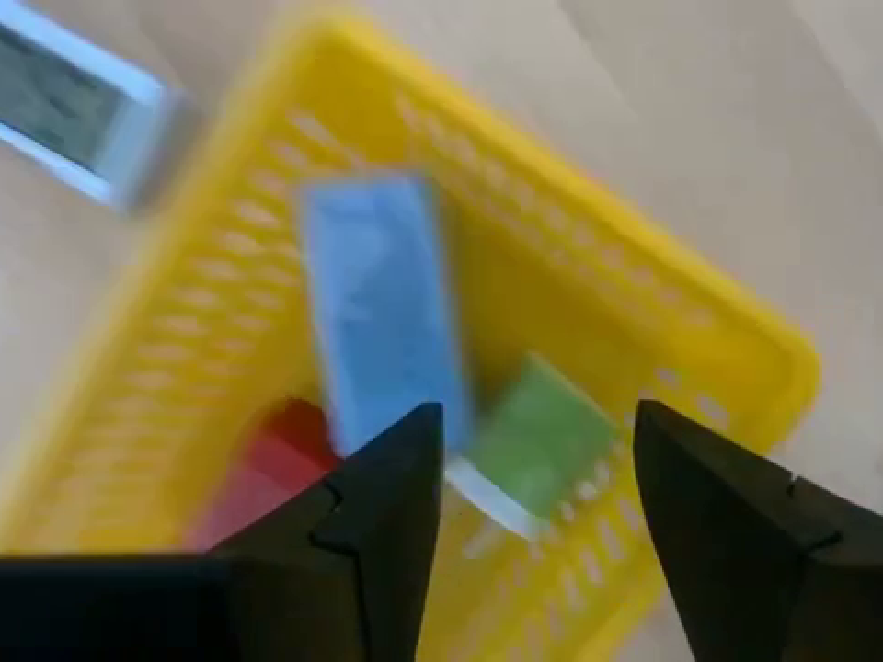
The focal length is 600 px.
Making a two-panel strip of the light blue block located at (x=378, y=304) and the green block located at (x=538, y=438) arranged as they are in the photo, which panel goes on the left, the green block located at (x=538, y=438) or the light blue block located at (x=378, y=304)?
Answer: The light blue block
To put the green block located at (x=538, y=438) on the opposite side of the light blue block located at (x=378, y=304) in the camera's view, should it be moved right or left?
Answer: Left
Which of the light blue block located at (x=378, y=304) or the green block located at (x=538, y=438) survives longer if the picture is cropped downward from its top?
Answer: The green block
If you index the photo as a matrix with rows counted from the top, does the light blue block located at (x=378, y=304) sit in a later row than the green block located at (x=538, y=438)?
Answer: No
